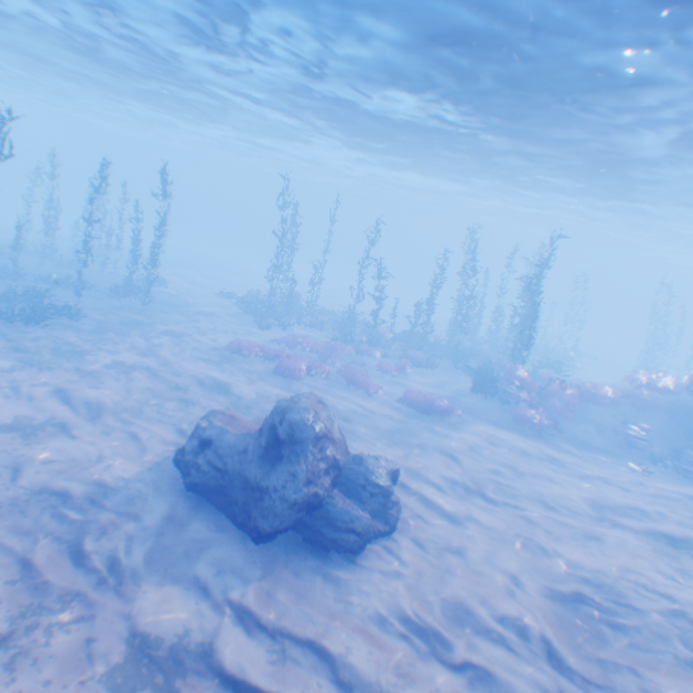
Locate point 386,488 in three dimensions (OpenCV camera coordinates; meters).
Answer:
(0.88, 3.20, 11.69)

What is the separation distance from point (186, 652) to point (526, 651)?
5.56 metres

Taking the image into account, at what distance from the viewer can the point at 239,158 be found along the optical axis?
65.2 metres

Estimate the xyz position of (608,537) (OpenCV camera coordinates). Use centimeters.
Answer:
(651, 468, 1318)

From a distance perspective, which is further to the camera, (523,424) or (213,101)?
(213,101)

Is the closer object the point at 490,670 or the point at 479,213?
the point at 490,670

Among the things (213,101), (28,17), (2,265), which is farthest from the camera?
(213,101)

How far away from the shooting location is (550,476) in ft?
53.5

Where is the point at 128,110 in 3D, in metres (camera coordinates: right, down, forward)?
(-20.23, -21.91, 41.82)

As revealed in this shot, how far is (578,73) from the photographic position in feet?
49.1

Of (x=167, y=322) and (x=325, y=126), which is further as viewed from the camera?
(x=325, y=126)

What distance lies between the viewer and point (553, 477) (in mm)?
16273

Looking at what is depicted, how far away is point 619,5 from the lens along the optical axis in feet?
35.4

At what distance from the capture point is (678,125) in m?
17.9

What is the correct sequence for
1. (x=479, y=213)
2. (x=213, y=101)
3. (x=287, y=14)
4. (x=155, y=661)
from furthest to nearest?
(x=479, y=213) → (x=213, y=101) → (x=287, y=14) → (x=155, y=661)

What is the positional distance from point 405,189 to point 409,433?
47645 millimetres

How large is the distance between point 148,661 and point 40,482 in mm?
4878

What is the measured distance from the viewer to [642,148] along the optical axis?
71.1 ft

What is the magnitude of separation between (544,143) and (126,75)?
24.7 m

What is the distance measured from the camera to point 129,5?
16.4 m

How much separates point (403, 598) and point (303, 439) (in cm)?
345

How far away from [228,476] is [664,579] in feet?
31.4

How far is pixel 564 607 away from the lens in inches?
401
